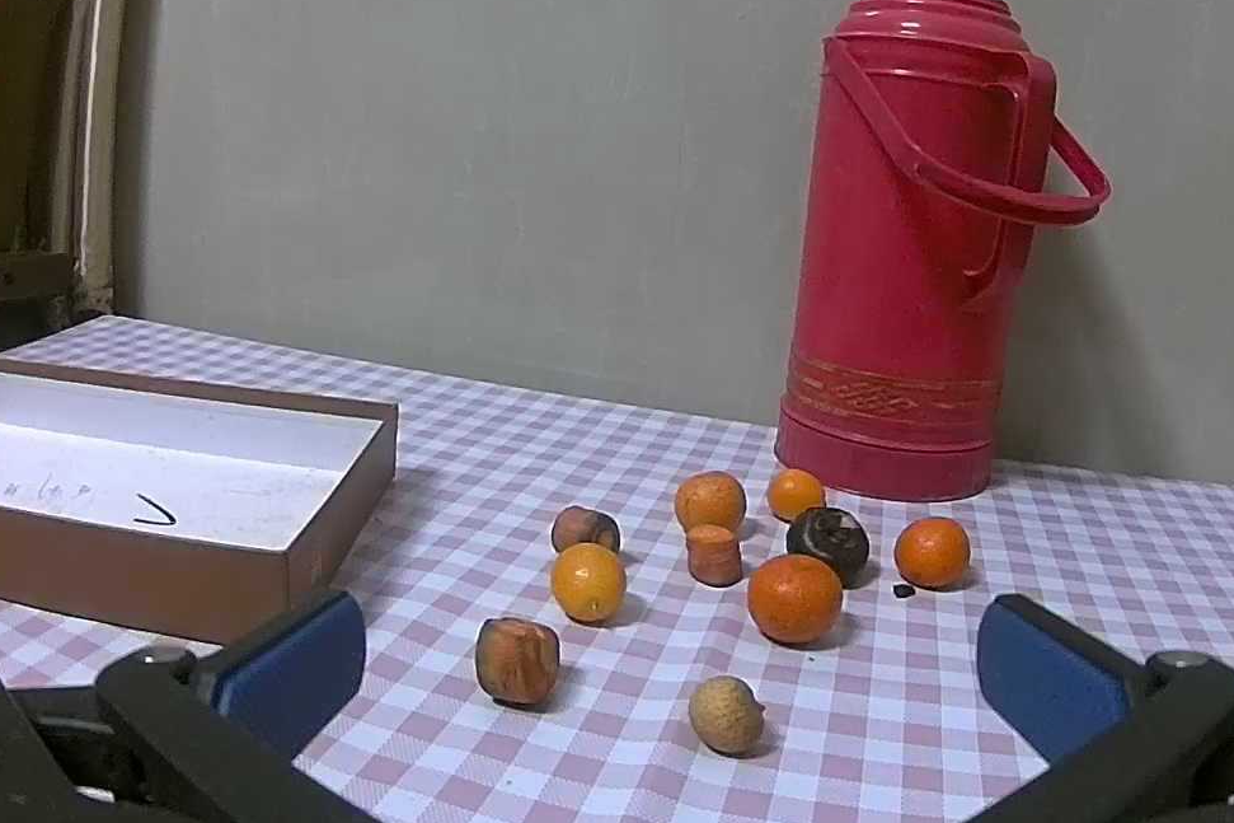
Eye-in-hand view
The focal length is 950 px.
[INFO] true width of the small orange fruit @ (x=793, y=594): 4 cm.
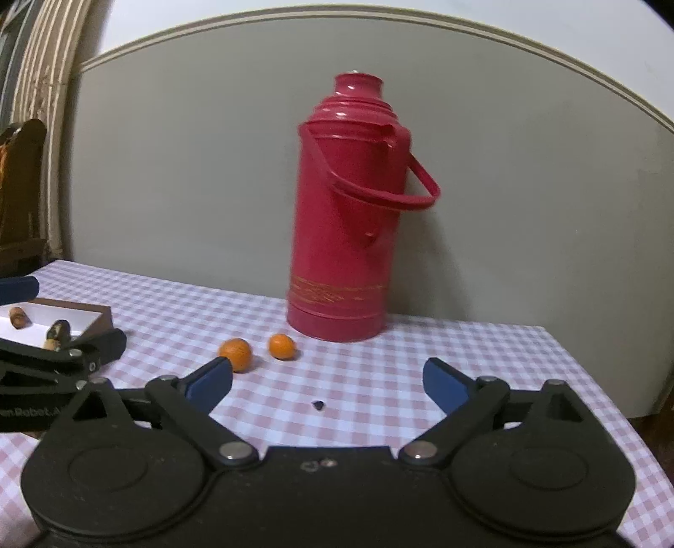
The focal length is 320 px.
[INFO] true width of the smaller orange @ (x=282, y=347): 3 cm.
